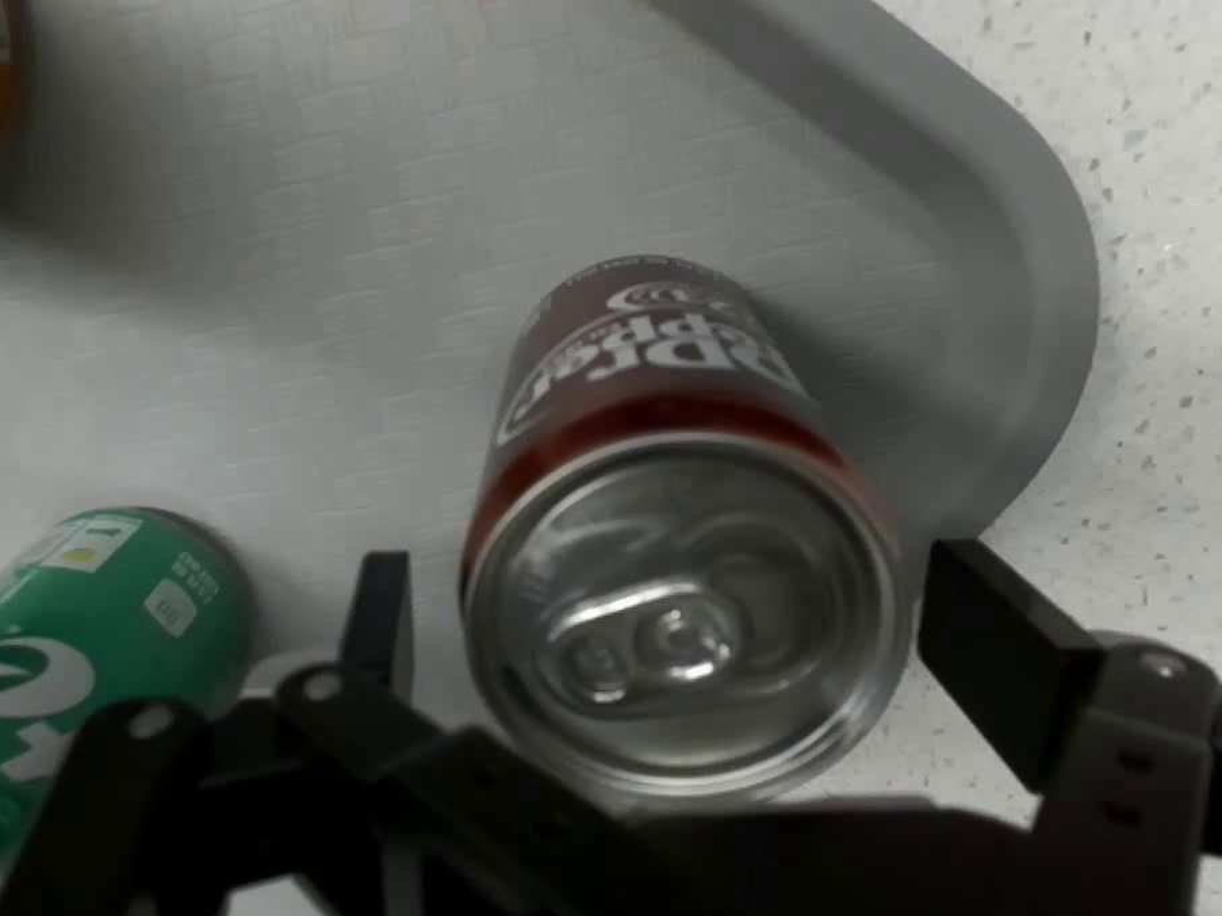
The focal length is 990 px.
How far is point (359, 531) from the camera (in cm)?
23.9
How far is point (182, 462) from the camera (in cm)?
23.5
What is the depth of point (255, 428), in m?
0.23
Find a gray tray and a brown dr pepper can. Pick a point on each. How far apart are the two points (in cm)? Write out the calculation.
Gray tray: pixel (183, 319), depth ≈ 22.2 cm
Brown dr pepper can: pixel (688, 600), depth ≈ 12.0 cm
Difference across the image ≈ 10.5 cm
Depth difference = 22.2 - 12.0 = 10.2 cm
Total distance = sqrt(difference across the image^2 + depth difference^2) = sqrt(10.5^2 + 10.2^2) = 14.6 cm
